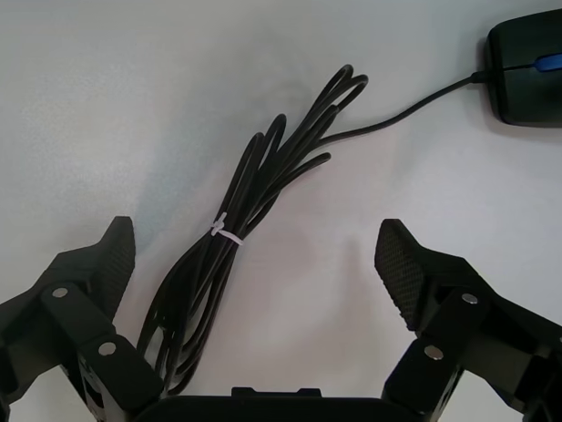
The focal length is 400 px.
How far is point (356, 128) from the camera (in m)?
0.182
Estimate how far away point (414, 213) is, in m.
0.183
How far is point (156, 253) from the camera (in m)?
0.169
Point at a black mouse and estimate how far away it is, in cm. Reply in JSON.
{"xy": [550, 66], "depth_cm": 18.0}
